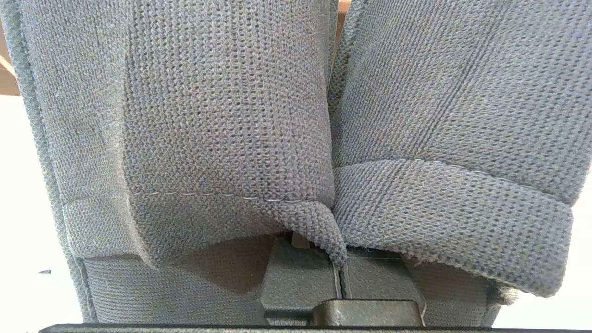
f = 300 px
In this image, the depth of the surface at (32, 262) is roughly 63.3 cm.
From the viewpoint of this photo, the surface at (30, 259) is 63.5 cm away.
The distance between the lens and the surface at (14, 282) is 61.1 cm.
